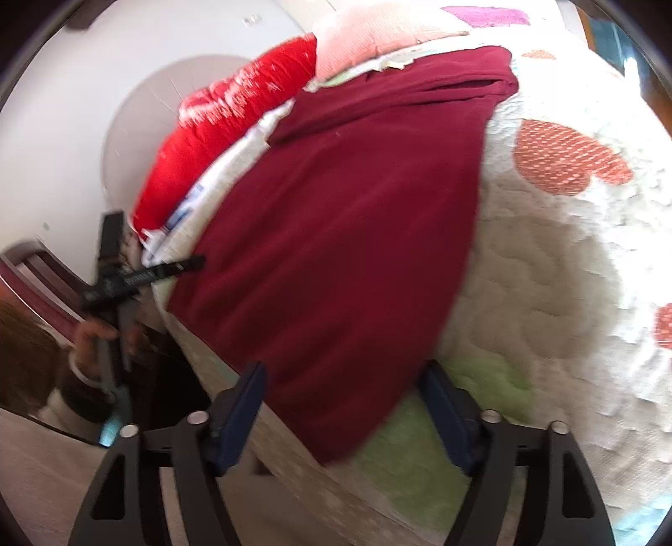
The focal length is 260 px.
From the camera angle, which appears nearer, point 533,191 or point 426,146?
point 533,191

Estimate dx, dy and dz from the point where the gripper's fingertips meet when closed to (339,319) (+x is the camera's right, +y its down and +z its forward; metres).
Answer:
(0.000, -0.026, 0.005)

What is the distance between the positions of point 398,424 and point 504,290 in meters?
0.078

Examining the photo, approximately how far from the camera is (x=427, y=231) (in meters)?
0.131

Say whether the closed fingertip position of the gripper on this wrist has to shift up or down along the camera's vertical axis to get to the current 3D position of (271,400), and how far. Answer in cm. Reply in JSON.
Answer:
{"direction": "down", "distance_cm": 2.1}

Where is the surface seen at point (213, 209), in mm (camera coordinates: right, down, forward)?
(-202, -146, 373)

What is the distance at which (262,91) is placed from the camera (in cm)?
54.1

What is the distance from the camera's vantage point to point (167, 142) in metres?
0.521

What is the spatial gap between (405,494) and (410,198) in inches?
6.23

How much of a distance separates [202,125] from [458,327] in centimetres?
75.7

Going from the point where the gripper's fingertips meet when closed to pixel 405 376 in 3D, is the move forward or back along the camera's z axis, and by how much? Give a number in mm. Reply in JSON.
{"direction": "back", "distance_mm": 20}

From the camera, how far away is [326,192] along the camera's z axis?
0.195m

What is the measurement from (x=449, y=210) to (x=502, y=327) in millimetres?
72

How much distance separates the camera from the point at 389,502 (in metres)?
0.090

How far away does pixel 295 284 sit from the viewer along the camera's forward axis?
15.9 centimetres

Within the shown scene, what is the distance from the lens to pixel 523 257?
0.333ft

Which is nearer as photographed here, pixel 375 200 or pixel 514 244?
pixel 514 244

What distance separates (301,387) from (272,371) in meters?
0.023

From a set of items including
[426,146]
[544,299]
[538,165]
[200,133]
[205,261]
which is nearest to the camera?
[544,299]

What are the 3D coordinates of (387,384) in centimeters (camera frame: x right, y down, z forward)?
(2.2, 3.9, 11.1)

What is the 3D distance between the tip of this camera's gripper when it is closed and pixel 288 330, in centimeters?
4.0

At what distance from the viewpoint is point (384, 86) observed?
0.227m

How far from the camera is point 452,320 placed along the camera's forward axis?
0.113 m

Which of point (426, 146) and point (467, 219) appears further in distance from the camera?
point (426, 146)

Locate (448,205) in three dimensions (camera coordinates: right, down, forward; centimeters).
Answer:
(6.3, -5.3, 13.2)

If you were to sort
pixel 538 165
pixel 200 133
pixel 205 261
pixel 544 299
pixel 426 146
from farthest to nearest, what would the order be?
pixel 200 133, pixel 205 261, pixel 426 146, pixel 538 165, pixel 544 299

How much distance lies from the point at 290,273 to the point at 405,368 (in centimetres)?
9.2
